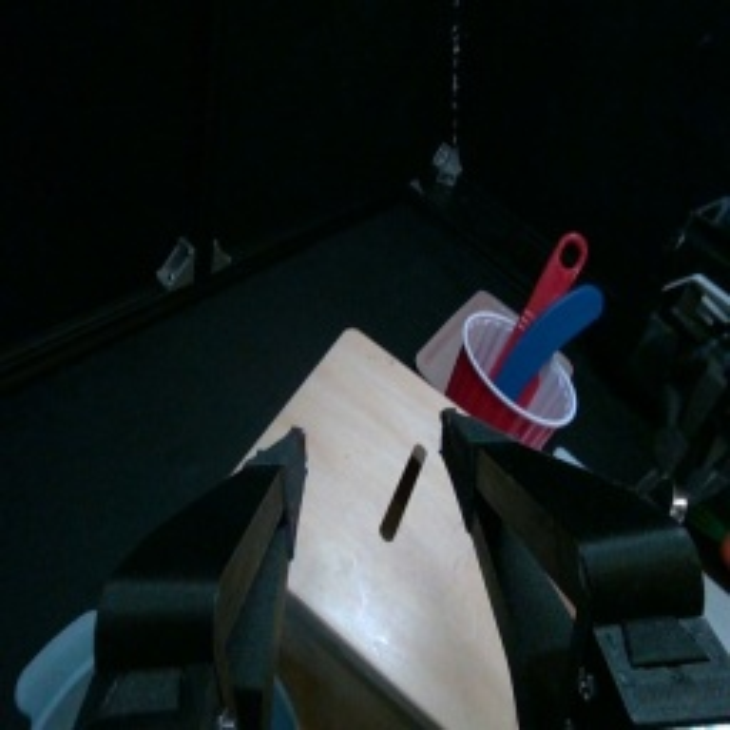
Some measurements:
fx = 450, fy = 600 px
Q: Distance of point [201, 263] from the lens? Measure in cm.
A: Around 44.4 centimetres.
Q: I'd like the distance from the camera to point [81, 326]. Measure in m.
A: Around 0.367 metres.
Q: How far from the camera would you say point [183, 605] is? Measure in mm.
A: Around 61 millimetres.
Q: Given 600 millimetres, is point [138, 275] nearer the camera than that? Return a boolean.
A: True
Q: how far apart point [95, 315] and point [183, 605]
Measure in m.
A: Around 0.383 metres.
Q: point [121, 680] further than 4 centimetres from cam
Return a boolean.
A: True
